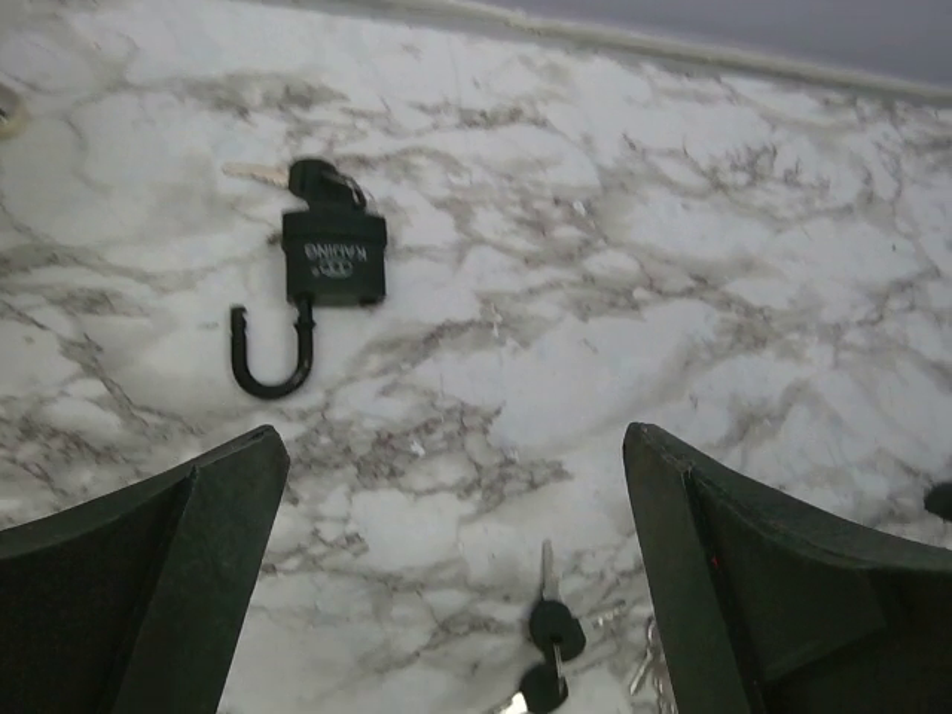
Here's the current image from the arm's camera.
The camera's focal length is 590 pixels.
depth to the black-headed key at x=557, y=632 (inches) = 11.6
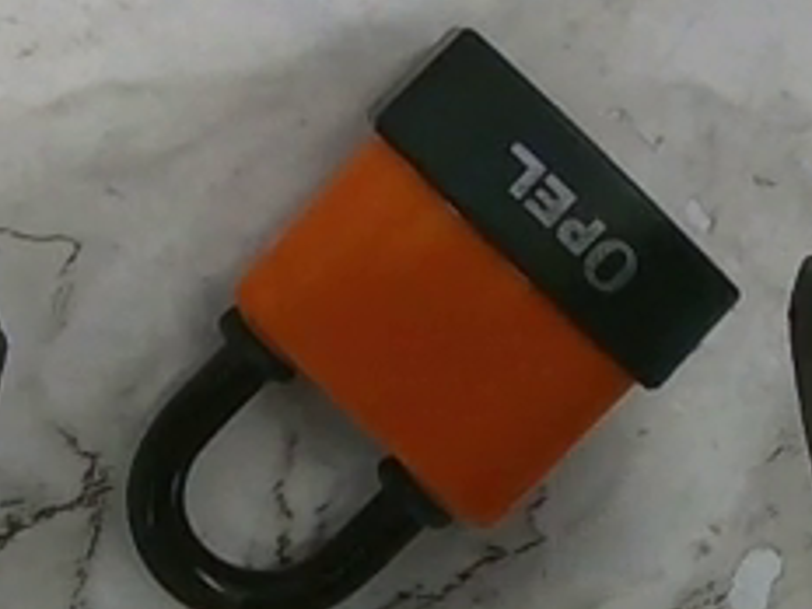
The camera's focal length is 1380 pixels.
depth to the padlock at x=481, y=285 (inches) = 6.0
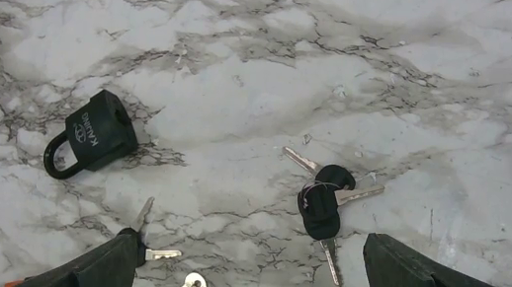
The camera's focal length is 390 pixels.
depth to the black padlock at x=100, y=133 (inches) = 12.6
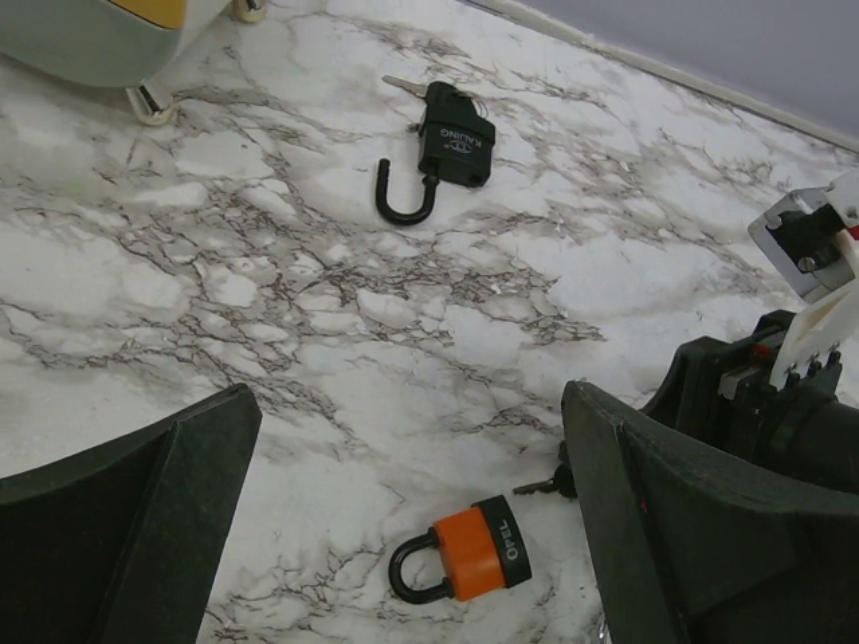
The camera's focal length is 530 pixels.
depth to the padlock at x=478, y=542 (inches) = 10.8
